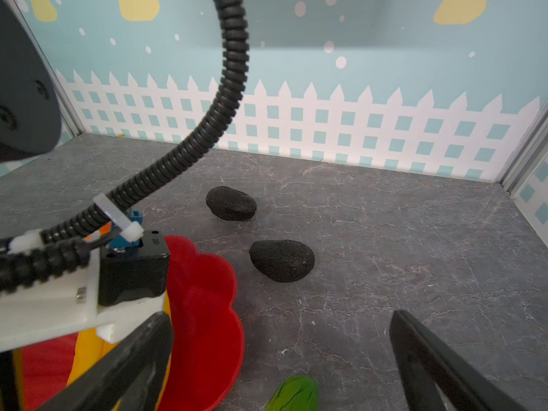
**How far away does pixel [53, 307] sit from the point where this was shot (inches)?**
About 4.1 in

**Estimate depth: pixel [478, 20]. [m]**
About 0.368 m

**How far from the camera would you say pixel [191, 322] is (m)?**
About 0.299 m

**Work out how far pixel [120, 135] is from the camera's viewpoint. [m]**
About 0.730 m

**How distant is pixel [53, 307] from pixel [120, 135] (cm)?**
About 77.5 cm

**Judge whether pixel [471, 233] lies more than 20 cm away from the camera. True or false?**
True

